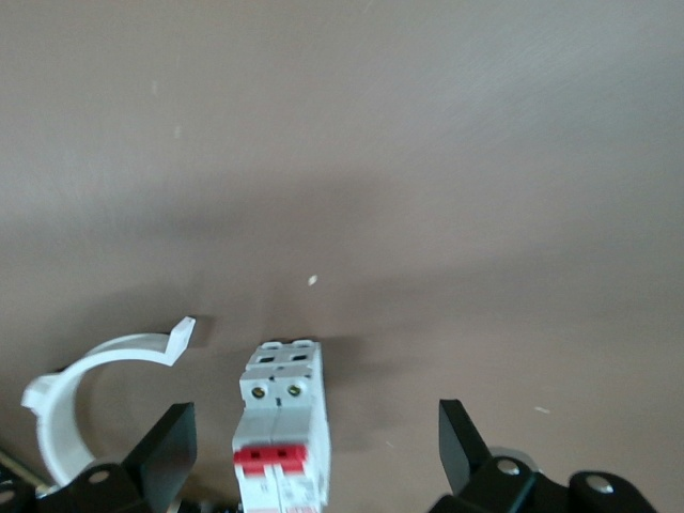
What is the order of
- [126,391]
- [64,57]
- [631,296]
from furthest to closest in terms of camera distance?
[126,391] > [631,296] > [64,57]

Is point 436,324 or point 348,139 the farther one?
point 436,324

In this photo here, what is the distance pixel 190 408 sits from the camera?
146mm

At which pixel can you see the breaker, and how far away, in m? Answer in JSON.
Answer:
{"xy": [279, 428], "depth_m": 0.187}

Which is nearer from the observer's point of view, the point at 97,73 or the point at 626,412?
the point at 97,73

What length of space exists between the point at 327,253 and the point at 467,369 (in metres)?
0.107

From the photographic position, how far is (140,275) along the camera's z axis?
0.232 metres

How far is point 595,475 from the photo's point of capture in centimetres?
9.7

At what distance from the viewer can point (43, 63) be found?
0.205 metres

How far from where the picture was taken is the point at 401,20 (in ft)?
0.649

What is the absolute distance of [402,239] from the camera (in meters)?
0.224

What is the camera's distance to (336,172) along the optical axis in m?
0.216

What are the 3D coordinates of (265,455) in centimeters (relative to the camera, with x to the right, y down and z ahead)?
(-3.4, 8.5, 17.8)

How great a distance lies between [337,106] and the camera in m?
0.208

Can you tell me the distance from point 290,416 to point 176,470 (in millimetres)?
69

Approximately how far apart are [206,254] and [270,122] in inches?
3.13

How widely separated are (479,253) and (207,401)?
18.2cm

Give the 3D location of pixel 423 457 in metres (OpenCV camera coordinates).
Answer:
(0.050, 0.125, 0.258)
